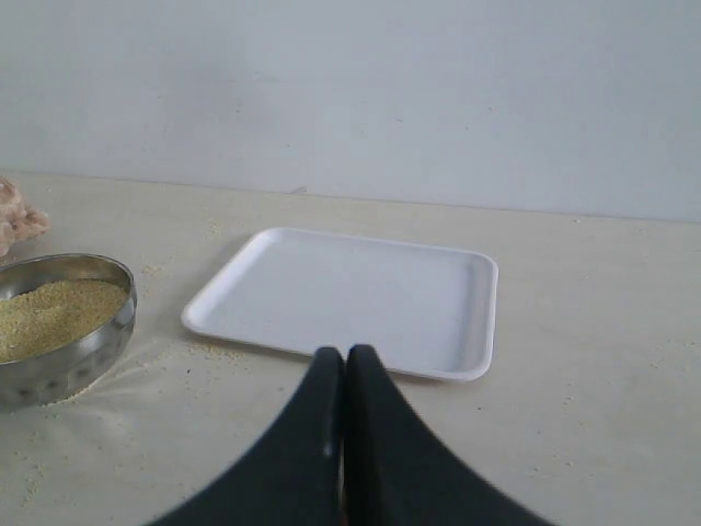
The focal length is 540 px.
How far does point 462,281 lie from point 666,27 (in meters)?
0.321

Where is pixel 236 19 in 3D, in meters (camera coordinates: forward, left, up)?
(0.632, 0.130, 0.257)

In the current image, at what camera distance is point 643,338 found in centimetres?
45.7

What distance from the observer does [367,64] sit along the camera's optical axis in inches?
24.53

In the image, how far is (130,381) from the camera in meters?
0.417

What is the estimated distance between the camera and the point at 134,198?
0.725 m

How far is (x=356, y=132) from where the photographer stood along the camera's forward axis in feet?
2.198

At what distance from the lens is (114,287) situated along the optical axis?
0.432 metres

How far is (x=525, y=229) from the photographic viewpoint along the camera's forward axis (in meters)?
0.631

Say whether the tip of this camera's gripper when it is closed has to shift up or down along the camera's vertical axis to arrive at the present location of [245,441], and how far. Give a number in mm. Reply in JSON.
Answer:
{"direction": "down", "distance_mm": 103}

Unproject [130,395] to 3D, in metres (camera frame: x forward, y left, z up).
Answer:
(0.404, 0.161, -0.115)

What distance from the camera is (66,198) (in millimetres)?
729

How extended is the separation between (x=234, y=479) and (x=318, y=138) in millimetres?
638

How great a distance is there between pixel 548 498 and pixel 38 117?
0.782 metres

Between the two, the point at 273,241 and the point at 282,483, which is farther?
the point at 273,241

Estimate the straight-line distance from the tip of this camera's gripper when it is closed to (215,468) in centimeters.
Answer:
26.6

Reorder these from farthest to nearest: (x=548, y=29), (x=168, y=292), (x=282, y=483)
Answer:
(x=548, y=29) > (x=168, y=292) > (x=282, y=483)

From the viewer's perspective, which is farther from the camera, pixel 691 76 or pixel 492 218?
pixel 492 218

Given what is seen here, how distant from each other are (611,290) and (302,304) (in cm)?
29.4

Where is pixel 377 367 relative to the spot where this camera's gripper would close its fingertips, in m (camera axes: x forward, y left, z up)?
(-0.018, -0.006, 0.008)

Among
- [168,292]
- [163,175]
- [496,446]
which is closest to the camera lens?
[496,446]

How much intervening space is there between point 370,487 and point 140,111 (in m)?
0.742

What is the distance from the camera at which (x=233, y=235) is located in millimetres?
629

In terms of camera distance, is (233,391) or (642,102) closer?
(233,391)

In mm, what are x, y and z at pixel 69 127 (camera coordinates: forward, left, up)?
(765, 391, 158)

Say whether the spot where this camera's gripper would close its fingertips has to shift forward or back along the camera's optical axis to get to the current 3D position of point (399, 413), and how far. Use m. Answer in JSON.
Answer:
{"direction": "back", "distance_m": 0.033}

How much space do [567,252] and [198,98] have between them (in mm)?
483
